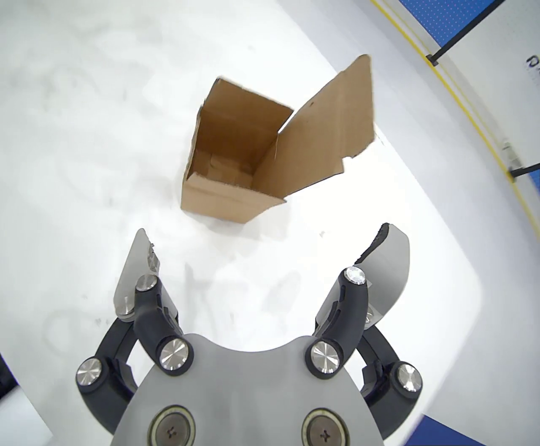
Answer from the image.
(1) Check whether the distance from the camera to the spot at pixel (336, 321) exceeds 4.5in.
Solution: no
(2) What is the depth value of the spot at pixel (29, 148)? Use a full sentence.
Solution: The photo places the spot at pixel (29, 148) at a depth of 8.4in.
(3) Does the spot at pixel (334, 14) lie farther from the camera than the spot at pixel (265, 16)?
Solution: yes
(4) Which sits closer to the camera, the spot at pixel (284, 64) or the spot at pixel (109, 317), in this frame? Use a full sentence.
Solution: Of the spot at pixel (284, 64) and the spot at pixel (109, 317), the camera is closer to the spot at pixel (109, 317).
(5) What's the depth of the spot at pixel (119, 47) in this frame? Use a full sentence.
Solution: The spot at pixel (119, 47) lies at roughly 10.6in from the camera.
